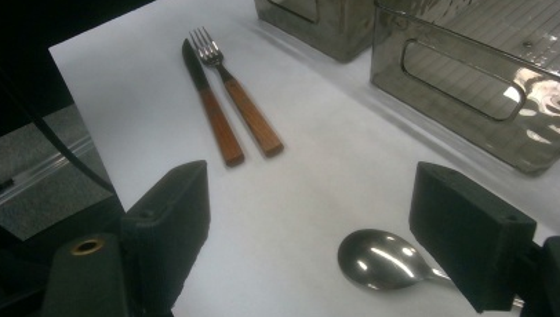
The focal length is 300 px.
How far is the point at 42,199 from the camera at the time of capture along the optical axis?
108.9 cm

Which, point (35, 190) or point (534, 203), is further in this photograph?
point (35, 190)

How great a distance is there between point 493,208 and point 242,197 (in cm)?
17.7

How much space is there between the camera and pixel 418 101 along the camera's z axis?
0.782 ft

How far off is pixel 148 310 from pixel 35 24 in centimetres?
127.9

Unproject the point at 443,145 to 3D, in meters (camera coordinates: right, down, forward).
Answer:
(0.125, -0.010, 0.227)

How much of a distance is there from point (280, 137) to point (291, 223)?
8.0cm

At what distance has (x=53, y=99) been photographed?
1.159 metres

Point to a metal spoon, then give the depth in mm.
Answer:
(384,258), 185 mm

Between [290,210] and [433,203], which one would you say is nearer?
[433,203]

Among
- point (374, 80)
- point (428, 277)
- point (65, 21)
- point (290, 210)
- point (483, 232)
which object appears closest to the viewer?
point (483, 232)

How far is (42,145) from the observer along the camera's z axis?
1.242 m

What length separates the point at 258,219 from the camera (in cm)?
21.5

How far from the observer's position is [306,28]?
30.5cm

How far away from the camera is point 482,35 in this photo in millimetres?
288

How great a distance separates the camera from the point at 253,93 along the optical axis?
0.963 ft

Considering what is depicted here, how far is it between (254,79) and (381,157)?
0.151 m

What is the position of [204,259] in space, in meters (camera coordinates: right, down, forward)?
(-0.051, 0.070, 0.205)
